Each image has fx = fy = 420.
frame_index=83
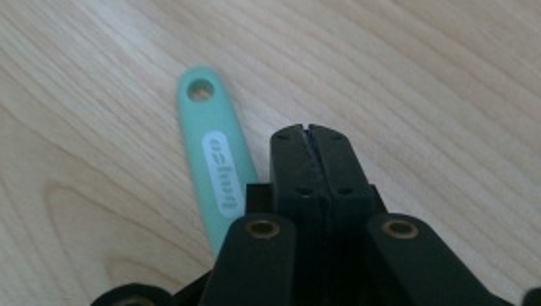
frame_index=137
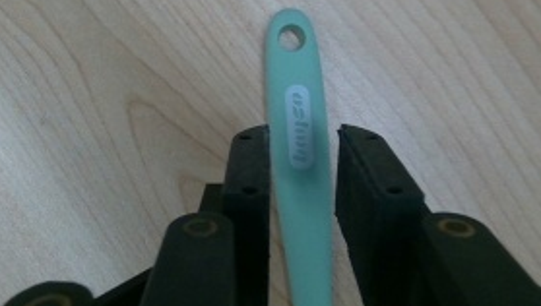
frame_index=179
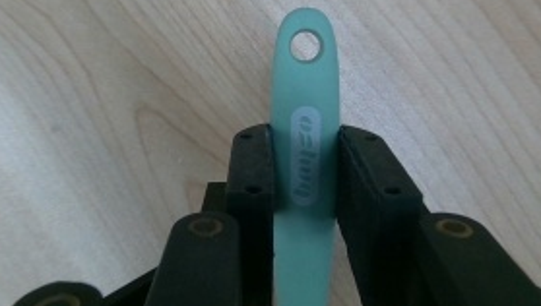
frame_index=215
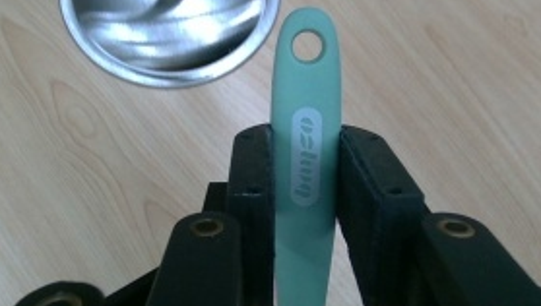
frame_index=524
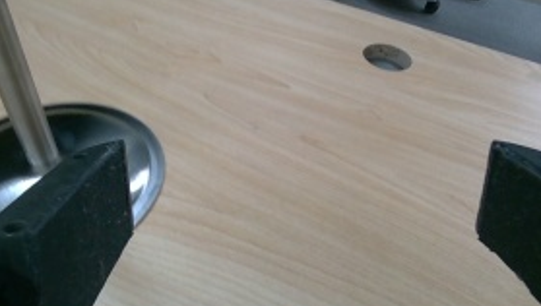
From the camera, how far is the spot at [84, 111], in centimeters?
The depth is 32 cm.

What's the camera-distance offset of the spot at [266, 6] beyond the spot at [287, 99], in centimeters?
Around 12 cm deeper.

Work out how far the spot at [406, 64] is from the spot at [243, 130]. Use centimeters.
Best guess: 20 cm.

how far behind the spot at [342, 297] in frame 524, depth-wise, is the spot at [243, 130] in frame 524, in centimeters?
By about 9 cm.

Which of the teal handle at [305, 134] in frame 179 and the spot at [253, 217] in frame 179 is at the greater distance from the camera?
The teal handle at [305, 134] in frame 179.

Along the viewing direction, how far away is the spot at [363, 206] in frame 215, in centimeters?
Roughly 8 cm from the viewpoint.

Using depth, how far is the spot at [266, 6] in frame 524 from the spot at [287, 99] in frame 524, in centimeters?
Looks like 17 cm.

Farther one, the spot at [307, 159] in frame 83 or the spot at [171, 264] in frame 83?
The spot at [171, 264] in frame 83.

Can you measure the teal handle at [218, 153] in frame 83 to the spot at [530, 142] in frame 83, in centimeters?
About 10 cm apart.

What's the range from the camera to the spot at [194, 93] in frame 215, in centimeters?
It's roughly 27 cm from the lens.

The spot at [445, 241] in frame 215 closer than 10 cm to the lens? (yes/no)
Yes.

